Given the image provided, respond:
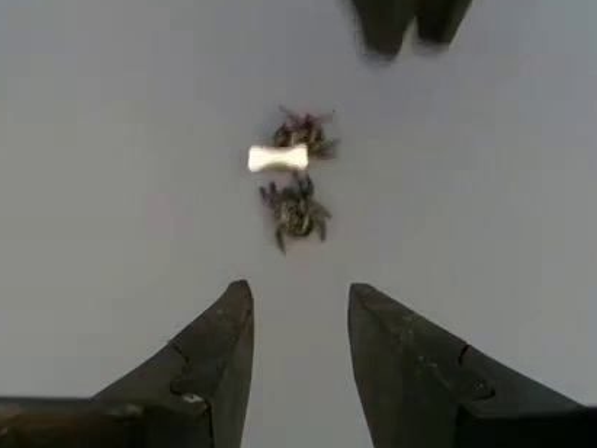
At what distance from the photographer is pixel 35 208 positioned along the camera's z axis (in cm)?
18.2

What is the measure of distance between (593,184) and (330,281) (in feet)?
0.417

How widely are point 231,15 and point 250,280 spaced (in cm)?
12.2

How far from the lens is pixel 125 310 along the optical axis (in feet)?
0.587

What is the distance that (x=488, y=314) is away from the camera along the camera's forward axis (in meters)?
0.202

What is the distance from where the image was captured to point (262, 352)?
0.604ft

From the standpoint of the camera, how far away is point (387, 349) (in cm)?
8.2

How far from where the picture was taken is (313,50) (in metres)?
0.217

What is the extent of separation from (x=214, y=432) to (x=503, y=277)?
17.4 cm

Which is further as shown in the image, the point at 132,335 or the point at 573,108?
the point at 573,108

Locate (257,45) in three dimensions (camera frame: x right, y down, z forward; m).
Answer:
(-0.019, -0.081, 0.213)

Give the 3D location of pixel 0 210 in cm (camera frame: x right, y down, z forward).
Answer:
(-12.2, -0.6, 17.9)

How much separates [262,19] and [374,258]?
0.120m

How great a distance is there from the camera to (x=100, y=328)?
17.6cm

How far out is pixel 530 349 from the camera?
0.662 feet

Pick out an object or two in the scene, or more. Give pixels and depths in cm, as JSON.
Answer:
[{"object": "small white bone-shaped trinket", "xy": [278, 160], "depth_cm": 20.0}]

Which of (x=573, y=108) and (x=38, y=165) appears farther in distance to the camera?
(x=573, y=108)

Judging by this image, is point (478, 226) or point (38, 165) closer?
point (38, 165)
